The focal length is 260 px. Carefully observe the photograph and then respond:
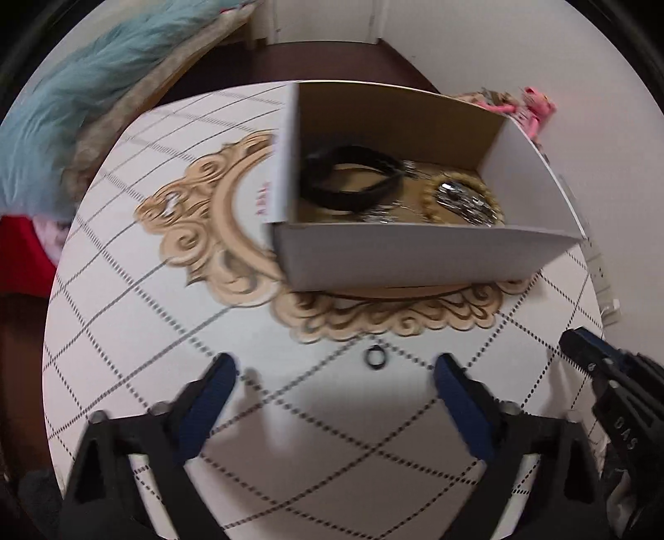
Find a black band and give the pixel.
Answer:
(353, 198)

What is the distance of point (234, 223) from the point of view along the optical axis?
0.165 metres

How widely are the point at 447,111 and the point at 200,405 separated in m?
0.229

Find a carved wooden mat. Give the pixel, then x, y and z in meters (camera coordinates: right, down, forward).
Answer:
(195, 207), at (-0.106, -0.057, 0.169)

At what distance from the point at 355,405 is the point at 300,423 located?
0.031 m

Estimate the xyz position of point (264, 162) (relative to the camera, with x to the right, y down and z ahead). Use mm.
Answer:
(-57, -99, 189)

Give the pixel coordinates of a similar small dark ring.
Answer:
(368, 357)

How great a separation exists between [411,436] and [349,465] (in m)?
0.038

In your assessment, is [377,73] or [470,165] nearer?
[470,165]

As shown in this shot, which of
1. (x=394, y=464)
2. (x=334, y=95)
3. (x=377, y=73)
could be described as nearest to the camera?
(x=394, y=464)

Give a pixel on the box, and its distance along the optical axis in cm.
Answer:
[415, 256], 11.0 cm

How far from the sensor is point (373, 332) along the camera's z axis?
0.143 meters

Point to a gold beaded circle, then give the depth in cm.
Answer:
[461, 198], 18.0 cm

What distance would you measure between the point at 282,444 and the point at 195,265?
123 millimetres

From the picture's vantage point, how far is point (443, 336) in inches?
5.68

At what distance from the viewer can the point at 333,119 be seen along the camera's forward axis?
155mm

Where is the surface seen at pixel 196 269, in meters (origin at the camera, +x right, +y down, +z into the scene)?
(-0.090, -0.008, 0.150)

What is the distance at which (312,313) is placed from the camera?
14.5cm

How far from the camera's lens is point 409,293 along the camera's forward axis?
153mm

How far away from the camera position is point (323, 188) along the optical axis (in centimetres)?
15.0

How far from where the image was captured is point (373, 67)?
1206 mm

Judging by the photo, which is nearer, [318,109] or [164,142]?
[318,109]
